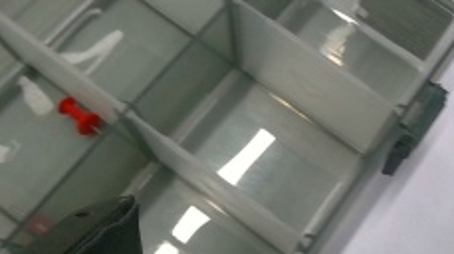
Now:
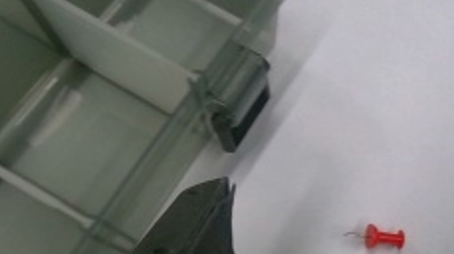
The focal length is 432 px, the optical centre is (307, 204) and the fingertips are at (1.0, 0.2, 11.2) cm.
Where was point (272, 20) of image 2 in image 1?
out of view
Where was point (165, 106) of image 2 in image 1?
[345, 130]
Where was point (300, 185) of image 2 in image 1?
[445, 211]
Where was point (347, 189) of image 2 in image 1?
out of view
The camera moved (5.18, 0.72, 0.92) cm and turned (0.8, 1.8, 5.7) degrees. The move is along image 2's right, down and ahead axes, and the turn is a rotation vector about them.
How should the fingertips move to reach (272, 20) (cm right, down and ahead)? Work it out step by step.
In image 1: out of view, so can't triangulate
Depth ≈ 14.0 cm
Right of the camera = (x - centre x) * depth / focal length = (272 - 307) * 14.0 / 432 = -1.1 cm
Down from the camera = (y - centre y) * depth / focal length = (20 - 204) * 14.0 / 432 = -6.0 cm
Offset = (right, down, depth) - fingertips = (-1.1, -6.0, 14.0) - (1.0, 0.2, 11.2) = (-2.1, -6.2, 2.8) cm
Between the fingers? no
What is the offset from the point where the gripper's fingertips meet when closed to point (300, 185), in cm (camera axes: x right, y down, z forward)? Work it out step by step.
In image 1: (445, 211)
Lens distortion: small
Corrected for the turn = (445, 211) rotated by (-0.8, -1.8, -5.7) degrees = (431, 204)
Disparity in x = 431 - 300 = 131 px
Pixels from centre = 431 - 307 = 124 px
Depth = (focal length * move right - pixels from centre * move ahead) / disparity = (432 * 5.18 - 124 * 0.92) / 131 = (2237.76 - 114.08) / 131 = 2123.68 / 131 = 16.2 cm
Right of the camera = (x - centre x) * depth / focal length = (300 - 307) * 16.2 / 432 = -0.3 cm
Down from the camera = (y - centre y) * depth / focal length = (185 - 204) * 16.2 / 432 = -0.7 cm
Offset = (right, down, depth) - fingertips = (-0.3, -0.7, 16.2) - (1.0, 0.2, 11.2) = (-1.3, -0.9, 5.0) cm
Between the fingers? no
